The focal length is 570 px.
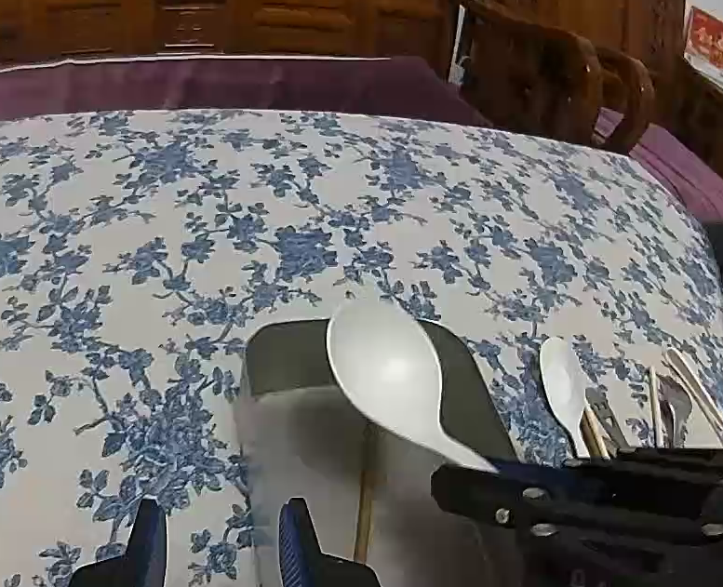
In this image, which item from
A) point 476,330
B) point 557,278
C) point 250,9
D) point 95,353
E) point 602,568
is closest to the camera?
point 602,568

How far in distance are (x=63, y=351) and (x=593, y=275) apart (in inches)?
17.65

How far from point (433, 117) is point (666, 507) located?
3.169ft

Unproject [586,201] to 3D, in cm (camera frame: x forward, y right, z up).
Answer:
(63.6, 26.9, 11.3)

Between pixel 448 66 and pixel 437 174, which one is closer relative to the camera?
pixel 437 174

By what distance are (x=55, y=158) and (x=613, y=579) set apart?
0.539 m

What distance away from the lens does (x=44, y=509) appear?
0.755 ft

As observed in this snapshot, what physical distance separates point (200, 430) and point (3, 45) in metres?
1.128

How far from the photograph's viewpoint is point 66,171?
1.518 feet

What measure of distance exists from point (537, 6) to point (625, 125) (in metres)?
0.613

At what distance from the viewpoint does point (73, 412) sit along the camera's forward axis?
0.277 m

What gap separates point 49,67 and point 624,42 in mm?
1465

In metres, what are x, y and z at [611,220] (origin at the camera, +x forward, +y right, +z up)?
(0.617, 0.293, 0.091)

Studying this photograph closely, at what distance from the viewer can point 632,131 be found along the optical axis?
89.0 centimetres

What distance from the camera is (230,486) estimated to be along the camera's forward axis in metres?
0.269

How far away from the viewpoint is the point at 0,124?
51.6 centimetres

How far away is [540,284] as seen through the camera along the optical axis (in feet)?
1.550

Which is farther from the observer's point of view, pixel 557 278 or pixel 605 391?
pixel 557 278

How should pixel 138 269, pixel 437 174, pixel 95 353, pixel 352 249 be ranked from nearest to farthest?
pixel 95 353 < pixel 138 269 < pixel 352 249 < pixel 437 174

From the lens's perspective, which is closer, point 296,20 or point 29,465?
point 29,465

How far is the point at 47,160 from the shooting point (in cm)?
47.3

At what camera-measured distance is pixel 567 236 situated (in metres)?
0.553

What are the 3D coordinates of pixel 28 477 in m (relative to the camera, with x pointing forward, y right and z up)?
(0.240, -0.165, -0.091)
